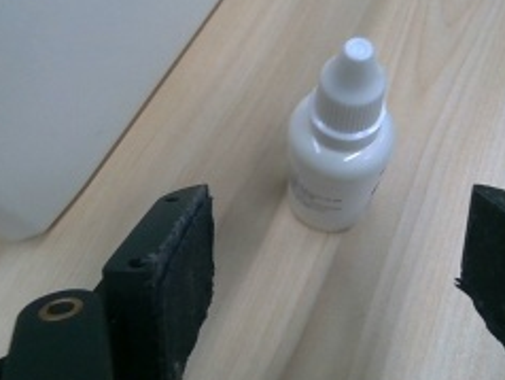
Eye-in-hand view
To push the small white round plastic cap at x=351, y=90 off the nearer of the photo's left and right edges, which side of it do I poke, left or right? left
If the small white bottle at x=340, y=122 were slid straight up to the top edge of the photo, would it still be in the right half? yes
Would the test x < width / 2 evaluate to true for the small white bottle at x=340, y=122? no
